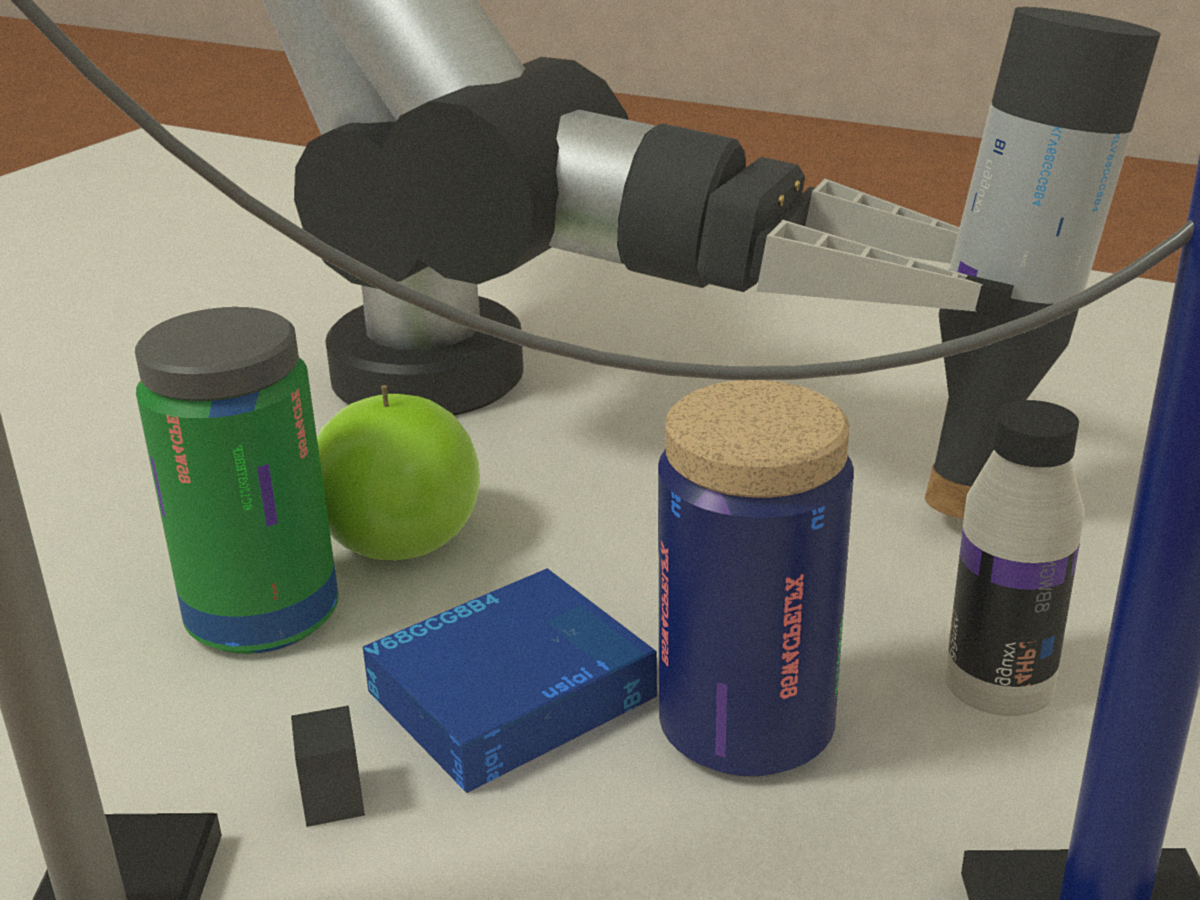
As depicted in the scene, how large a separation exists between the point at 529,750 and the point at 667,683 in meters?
0.061

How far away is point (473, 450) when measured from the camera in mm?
663

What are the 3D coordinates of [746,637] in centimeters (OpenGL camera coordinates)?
(5.2, -6.7, -49.6)

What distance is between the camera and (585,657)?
1.843ft

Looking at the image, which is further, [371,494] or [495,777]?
[371,494]

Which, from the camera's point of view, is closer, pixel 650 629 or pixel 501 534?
pixel 650 629

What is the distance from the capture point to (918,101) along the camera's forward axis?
140.02 inches

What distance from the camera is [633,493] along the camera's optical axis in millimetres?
724

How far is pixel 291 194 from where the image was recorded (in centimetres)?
117.1

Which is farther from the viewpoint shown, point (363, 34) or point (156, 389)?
point (363, 34)

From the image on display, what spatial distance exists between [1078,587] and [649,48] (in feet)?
11.315

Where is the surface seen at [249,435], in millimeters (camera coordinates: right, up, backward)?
(-140, 6, -556)

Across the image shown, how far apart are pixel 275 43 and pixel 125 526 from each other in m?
4.172

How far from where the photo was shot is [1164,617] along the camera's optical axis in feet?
1.255

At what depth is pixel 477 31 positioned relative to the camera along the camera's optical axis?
680 mm

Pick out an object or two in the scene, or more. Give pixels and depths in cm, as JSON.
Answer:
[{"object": "jar", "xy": [752, 574], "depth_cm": 48.3}, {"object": "box", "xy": [509, 676], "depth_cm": 55.2}]

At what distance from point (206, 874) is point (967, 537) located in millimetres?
310

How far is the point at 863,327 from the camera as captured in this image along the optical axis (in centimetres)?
90.3
